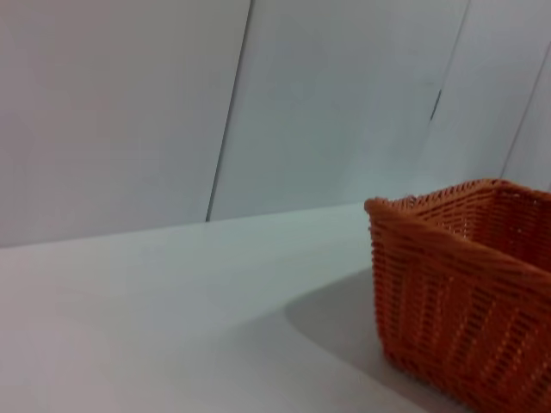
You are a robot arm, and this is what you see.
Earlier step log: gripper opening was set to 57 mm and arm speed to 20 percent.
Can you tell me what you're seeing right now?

I see an orange-brown woven basket on the right side of a white tabletop, with pale panels behind it.

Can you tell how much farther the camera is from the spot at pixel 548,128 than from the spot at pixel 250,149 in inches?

approximately 20 in

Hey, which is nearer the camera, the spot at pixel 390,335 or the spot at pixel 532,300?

the spot at pixel 532,300

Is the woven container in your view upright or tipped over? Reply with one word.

Upright

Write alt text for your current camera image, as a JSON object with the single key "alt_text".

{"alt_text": "An orange-brown woven basket on a white surface in front of pale wall panels, partly cut off at the right edge."}

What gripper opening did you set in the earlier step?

The gripper opening was set to 57 mm.

